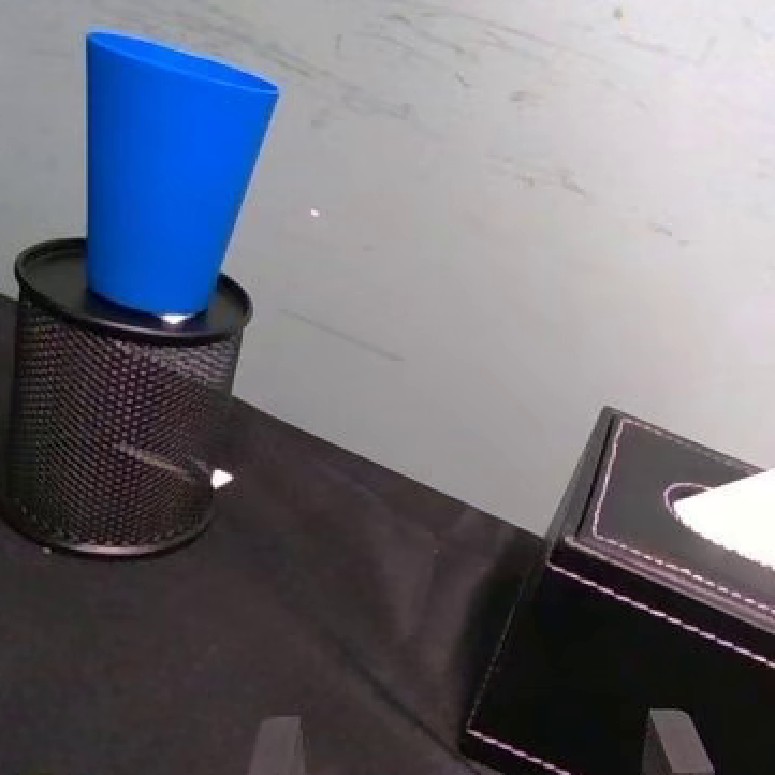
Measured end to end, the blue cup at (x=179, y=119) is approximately 9.3 centimetres.
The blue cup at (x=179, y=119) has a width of 5.0 centimetres.
